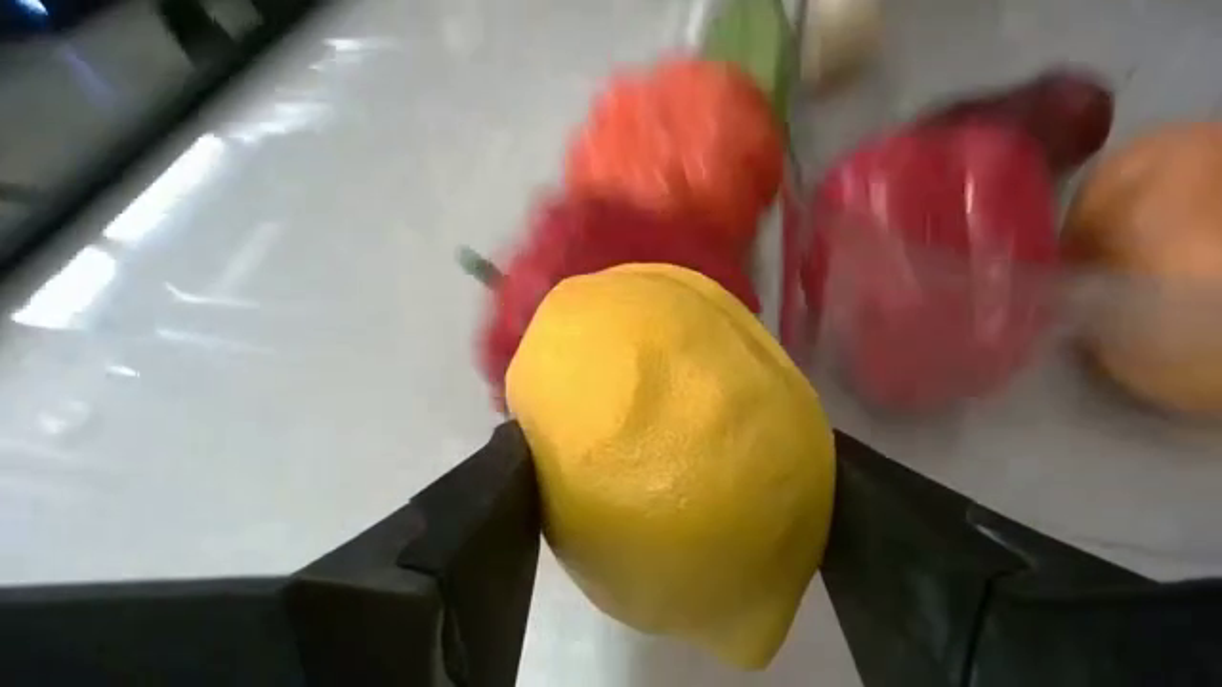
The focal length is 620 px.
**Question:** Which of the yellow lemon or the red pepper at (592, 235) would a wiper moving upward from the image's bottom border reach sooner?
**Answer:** the yellow lemon

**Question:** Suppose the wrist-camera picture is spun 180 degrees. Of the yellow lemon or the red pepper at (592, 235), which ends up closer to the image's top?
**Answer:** the yellow lemon

